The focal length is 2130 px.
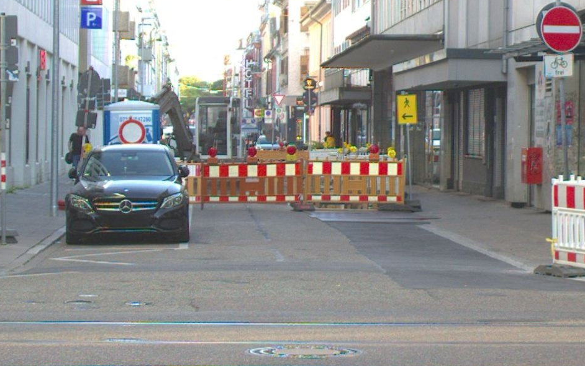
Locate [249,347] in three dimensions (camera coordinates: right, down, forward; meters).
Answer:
(-0.33, 1.23, 16.11)

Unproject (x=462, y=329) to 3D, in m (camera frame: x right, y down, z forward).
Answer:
(1.42, 1.20, 17.66)

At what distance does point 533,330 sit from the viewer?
17372 millimetres

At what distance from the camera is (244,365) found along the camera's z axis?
1455cm

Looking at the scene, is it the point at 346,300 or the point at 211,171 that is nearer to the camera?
the point at 346,300

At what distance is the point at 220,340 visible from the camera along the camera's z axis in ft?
53.1

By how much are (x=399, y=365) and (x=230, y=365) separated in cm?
117

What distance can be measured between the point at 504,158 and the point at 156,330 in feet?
111

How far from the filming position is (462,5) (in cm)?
5984

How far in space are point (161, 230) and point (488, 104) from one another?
80.9 feet

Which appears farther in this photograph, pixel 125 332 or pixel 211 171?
pixel 211 171

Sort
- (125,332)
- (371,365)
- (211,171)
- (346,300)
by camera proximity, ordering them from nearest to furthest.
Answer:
(371,365), (125,332), (346,300), (211,171)

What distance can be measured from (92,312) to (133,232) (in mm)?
11201

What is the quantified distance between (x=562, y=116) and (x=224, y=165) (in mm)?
7684

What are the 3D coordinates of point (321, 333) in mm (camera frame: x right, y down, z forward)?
(238, 1211, 17217)

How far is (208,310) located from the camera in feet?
64.0

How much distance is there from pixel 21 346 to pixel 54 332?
1.37m

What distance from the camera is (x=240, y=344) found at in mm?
15967

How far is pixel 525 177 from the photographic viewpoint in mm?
46536

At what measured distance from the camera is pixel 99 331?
56.0ft

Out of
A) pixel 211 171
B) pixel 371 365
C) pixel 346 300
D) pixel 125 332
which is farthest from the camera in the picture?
pixel 211 171

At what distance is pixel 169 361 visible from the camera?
48.9 ft
